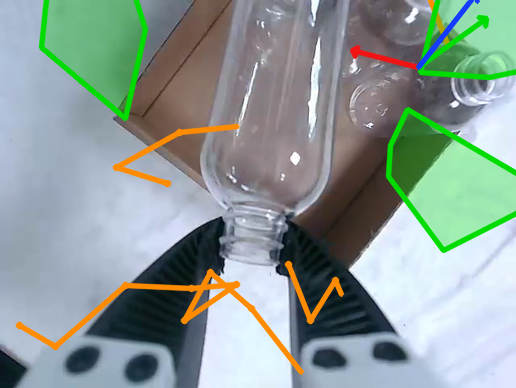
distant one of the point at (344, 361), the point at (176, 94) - The point at (176, 94).
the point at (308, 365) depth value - 8 centimetres.
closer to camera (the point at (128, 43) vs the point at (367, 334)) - The point at (367, 334).
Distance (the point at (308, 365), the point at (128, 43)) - 24 centimetres.
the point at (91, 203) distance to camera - 25 centimetres.
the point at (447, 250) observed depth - 28 centimetres.
